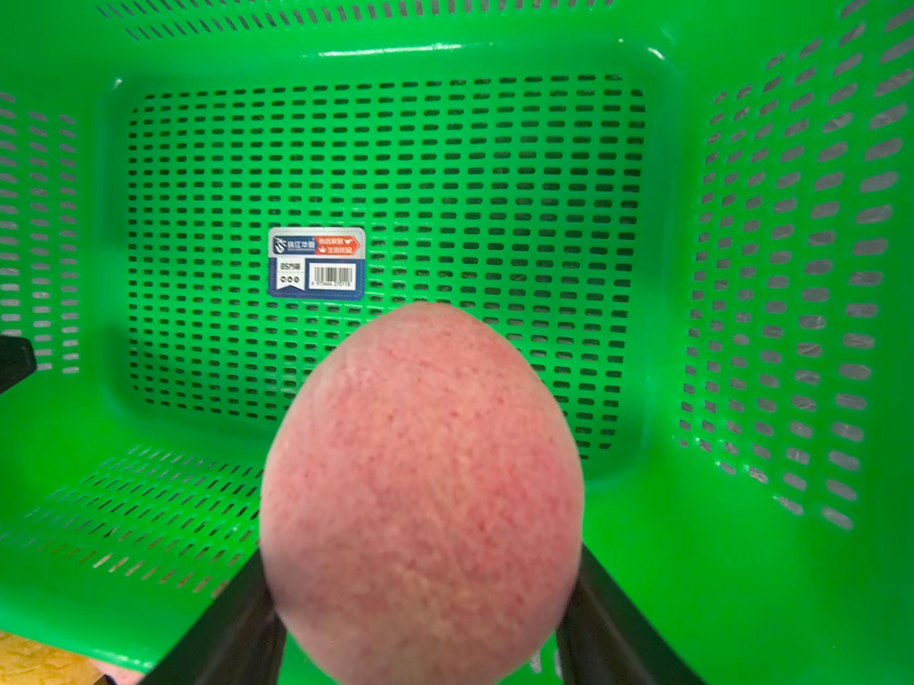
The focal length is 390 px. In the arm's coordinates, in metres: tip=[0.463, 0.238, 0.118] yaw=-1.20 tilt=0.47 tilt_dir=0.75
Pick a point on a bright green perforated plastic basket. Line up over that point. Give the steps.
Bright green perforated plastic basket: at (809, 238)
Going straight down, the gripper lands at: (417, 554)
Error right in the picture ≈ 0.106 m
Error up in the picture ≈ 0.078 m
Picture right, in the arm's axes = (cos(yaw), sin(yaw)) = (cos(-1.20), sin(-1.20)) = (0.362, -0.932)
Picture up, in the arm's axes = (-sin(yaw), cos(yaw)) = (0.932, 0.362)
Move = error right · picture right + error up · picture up = 0.106 · (0.362, -0.932) + 0.078 · (0.932, 0.362) = (0.111, -0.071) m
Goal = tip + move = (0.463, 0.238) + (0.111, -0.071) = (0.574, 0.167) m
Length of the move = √(0.111² + (-0.071)²) = 0.132 m
Lined up before moving (within 0.02 m)? 0.132 ≥ 0.02, so no
